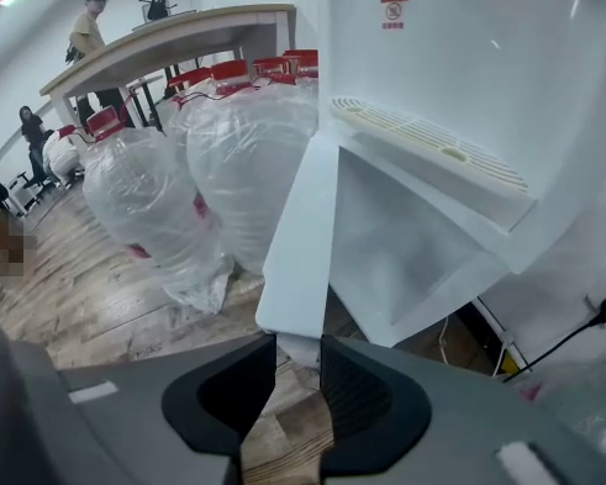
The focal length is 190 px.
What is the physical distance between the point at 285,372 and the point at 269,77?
0.606 m

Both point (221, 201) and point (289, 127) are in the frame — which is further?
point (221, 201)

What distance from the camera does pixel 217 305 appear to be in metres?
0.486

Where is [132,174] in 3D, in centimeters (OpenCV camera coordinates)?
(-32.1, -13.1, 26.9)

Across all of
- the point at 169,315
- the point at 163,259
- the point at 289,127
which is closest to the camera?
the point at 289,127

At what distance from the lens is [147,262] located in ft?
1.270

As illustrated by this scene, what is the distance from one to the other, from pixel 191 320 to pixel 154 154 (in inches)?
17.19

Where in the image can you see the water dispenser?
[485,48]

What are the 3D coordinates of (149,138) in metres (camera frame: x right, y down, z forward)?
(-0.296, -0.204, 0.276)

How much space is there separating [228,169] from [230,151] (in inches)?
1.31

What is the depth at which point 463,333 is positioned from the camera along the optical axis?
1.286ft

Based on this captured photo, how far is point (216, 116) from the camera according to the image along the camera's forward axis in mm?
245

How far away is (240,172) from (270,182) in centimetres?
5.8

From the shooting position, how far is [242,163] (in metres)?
0.293

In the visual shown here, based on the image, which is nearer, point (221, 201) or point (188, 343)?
point (221, 201)

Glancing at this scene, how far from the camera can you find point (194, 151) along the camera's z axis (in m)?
0.277

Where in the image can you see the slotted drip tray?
[430, 146]

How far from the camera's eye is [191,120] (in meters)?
0.241

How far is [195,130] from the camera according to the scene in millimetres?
251
